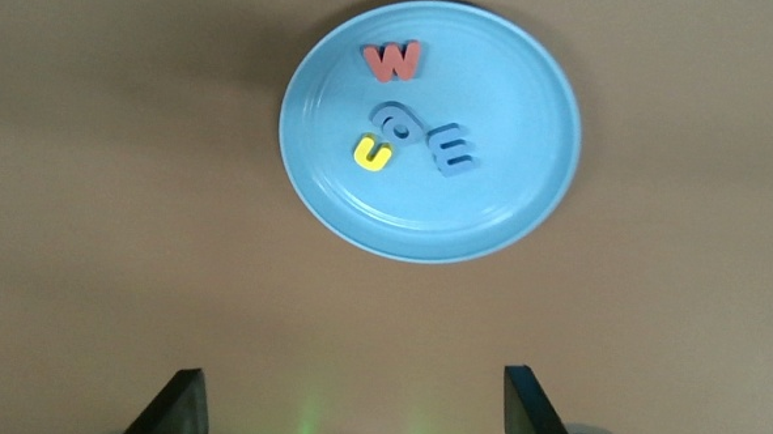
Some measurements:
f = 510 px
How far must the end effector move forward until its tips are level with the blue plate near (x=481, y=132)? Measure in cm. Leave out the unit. 19.5
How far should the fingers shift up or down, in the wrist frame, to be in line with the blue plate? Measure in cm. up 7.7
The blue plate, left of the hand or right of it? right
